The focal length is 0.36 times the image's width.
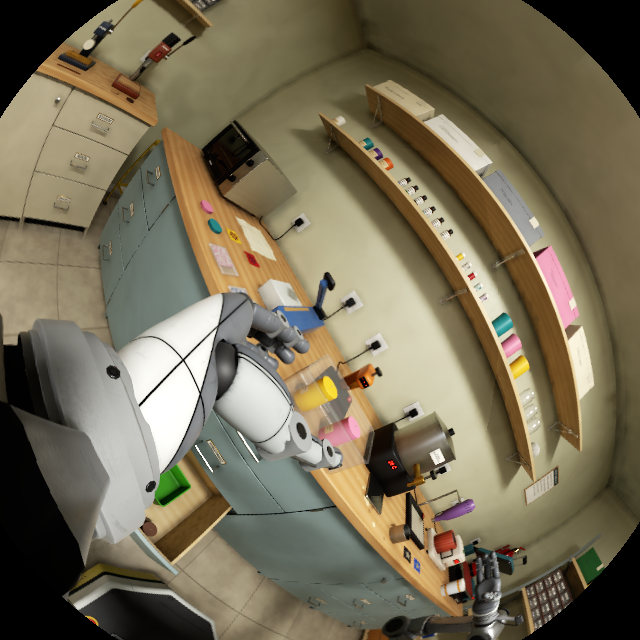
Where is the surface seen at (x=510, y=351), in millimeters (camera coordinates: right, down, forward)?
(798, 132, 715)

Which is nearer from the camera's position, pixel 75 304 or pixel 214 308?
pixel 214 308

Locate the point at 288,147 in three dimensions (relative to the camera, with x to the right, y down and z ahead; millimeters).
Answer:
(-197, -1080, 1135)

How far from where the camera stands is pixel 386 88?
721mm

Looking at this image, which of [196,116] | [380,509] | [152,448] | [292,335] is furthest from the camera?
[196,116]

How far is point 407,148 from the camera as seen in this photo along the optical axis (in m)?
0.93

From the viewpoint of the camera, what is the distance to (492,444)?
0.86 m

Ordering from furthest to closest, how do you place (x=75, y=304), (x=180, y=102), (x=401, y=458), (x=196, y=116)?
(x=196, y=116) → (x=180, y=102) → (x=75, y=304) → (x=401, y=458)

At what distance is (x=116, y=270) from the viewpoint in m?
0.75

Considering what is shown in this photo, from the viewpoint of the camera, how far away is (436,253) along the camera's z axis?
872 millimetres

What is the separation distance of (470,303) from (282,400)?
0.95m

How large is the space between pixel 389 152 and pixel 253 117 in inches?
44.42

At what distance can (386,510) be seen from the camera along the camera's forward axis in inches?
22.01

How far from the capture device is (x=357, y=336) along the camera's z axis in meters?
1.07

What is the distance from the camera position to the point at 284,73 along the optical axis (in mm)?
1006

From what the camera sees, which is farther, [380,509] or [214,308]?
[380,509]

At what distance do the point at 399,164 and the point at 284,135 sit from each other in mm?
782

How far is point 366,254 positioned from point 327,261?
0.20 m

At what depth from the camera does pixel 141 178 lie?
701 mm

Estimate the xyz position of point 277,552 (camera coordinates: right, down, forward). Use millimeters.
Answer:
(-169, 925, 557)

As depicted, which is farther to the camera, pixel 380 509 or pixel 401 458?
pixel 401 458

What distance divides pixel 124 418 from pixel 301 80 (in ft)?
7.18

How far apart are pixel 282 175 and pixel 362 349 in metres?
0.89
